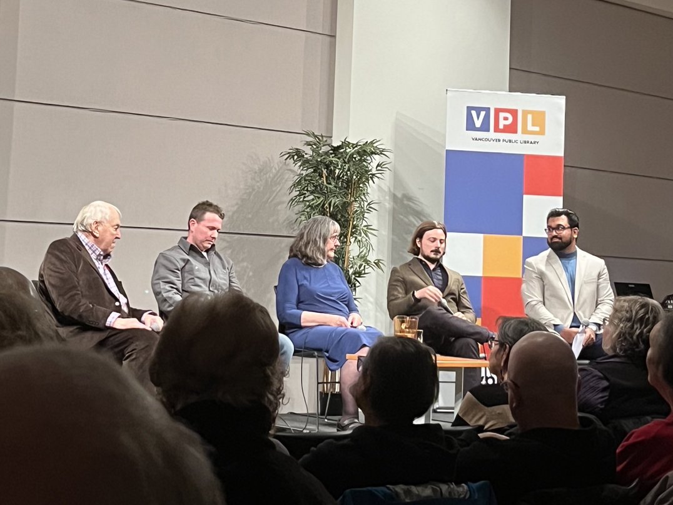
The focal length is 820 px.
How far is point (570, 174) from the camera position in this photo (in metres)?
7.63

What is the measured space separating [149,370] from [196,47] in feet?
15.1

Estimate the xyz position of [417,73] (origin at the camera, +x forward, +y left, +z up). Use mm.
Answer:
(6774, -672, 1484)

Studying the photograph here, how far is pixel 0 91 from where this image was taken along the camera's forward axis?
522 cm

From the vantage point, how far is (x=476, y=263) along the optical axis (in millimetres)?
6244

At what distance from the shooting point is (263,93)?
242 inches

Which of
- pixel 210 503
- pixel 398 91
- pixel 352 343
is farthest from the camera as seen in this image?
pixel 398 91

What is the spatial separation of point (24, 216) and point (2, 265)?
34cm

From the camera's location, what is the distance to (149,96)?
225 inches

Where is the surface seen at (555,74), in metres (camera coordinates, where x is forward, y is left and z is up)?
(7.55, -2.03, 1.65)

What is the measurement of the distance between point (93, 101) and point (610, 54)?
16.3ft

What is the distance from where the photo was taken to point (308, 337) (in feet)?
15.9

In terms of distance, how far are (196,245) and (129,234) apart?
2.85 ft

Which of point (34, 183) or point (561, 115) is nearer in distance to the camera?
point (34, 183)

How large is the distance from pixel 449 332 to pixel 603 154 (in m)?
3.41

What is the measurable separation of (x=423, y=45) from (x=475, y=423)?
4831mm

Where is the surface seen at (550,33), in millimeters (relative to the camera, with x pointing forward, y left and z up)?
(7530, -1969, 2018)

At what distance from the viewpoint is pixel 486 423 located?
8.31ft

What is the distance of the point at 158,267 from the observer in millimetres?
4830

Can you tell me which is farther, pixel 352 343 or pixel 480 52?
pixel 480 52

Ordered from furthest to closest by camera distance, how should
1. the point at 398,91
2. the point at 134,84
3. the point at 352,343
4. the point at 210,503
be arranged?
the point at 398,91, the point at 134,84, the point at 352,343, the point at 210,503

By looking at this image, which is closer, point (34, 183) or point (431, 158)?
point (34, 183)

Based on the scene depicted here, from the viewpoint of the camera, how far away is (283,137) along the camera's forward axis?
622 centimetres
